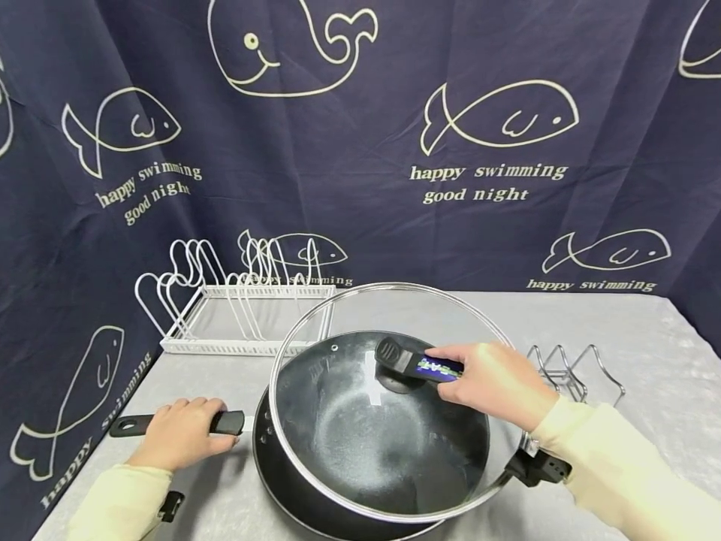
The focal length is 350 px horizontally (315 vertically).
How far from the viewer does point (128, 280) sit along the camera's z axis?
23.97 inches

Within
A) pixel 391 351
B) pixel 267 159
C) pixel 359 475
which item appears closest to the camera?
pixel 391 351

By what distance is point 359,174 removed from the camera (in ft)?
1.97

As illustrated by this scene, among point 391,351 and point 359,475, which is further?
point 359,475

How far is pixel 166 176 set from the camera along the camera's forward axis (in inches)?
26.69

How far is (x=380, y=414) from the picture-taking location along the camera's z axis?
0.55m

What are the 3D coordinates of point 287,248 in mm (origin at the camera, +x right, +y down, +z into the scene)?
(-154, -51, 740)

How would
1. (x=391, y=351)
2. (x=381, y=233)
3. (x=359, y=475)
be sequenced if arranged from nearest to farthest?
1. (x=391, y=351)
2. (x=359, y=475)
3. (x=381, y=233)

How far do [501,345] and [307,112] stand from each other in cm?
45.0

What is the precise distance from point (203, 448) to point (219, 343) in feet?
0.90

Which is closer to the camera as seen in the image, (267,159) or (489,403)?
(489,403)

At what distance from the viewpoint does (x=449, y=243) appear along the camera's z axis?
69.7cm

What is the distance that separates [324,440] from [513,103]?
2.060 ft

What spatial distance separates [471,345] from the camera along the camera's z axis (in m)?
0.33

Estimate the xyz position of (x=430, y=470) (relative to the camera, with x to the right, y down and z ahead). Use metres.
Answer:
(0.097, 0.307, 0.489)

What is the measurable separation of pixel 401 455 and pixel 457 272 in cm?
40.4

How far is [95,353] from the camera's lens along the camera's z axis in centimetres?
50.9

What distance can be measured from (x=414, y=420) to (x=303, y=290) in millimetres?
374

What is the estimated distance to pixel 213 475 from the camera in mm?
497

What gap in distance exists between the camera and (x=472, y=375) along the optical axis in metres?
0.32

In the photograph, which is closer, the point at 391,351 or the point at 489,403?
the point at 489,403

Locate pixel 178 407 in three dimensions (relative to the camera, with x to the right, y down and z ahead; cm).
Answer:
(-22.7, 19.1, 44.3)

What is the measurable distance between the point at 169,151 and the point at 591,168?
73.6 centimetres
